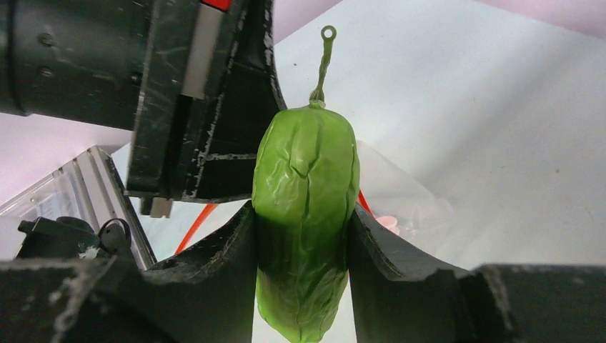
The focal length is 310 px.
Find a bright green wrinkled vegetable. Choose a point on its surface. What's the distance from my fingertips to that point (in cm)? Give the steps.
Where the fingertips would meet: pixel (304, 208), depth ≈ 14.9 cm
Bright green wrinkled vegetable: pixel (306, 186), depth ≈ 11.2 cm
Ahead = object depth - fingertip depth = 11.2 - 14.9 = -3.7 cm
Right of the fingertips ≈ 0.1 cm
Down from the fingertips ≈ -1.2 cm
Straight-line distance = sqrt(ahead^2 + right^2 + down^2) = sqrt((-3.7)^2 + 0.1^2 + (-1.2)^2) = 3.9 cm
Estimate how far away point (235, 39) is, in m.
0.104
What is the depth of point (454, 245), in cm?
34.2
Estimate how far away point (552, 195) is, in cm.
34.7
